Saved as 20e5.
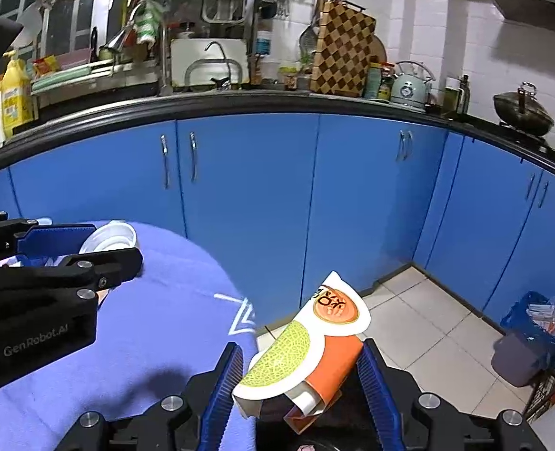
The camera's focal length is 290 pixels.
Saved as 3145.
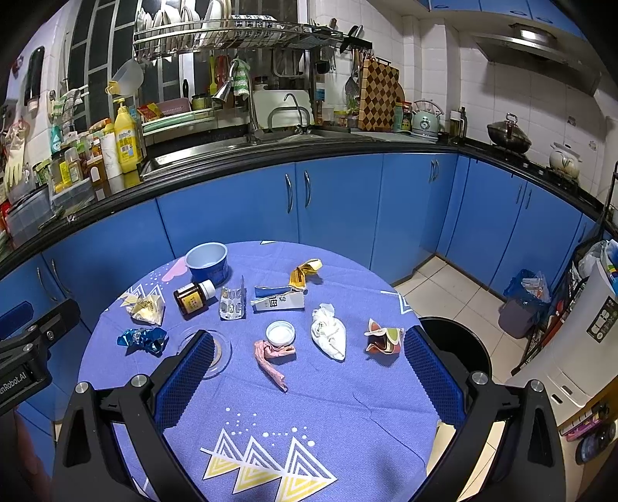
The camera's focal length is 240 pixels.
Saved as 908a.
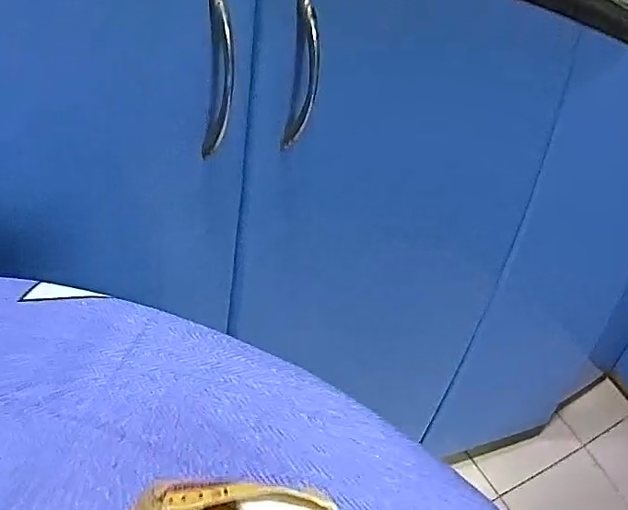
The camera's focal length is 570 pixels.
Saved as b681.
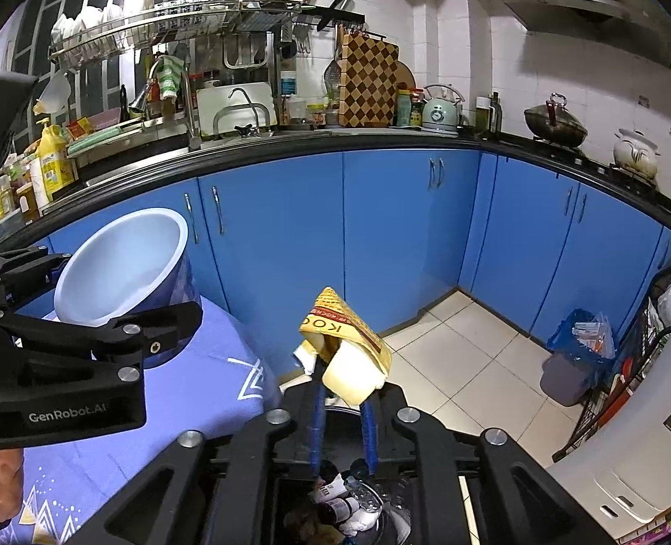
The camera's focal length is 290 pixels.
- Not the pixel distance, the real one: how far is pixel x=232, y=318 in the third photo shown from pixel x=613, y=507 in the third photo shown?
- 0.945 meters
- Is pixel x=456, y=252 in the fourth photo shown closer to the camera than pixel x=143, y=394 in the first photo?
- No
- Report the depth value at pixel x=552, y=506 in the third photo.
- 0.922 meters
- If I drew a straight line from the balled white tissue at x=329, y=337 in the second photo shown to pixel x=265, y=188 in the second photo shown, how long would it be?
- 0.445 meters
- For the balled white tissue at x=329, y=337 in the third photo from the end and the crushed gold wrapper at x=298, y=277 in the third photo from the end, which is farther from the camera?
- The crushed gold wrapper
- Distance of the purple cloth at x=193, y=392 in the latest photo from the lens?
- 0.259 meters
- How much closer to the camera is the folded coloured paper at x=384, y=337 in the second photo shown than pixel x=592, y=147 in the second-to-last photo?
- 0.349 meters
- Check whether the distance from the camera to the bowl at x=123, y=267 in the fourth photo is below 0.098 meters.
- No
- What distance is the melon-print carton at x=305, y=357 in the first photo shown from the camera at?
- 0.101 meters
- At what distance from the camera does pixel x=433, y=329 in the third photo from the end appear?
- 0.441 meters
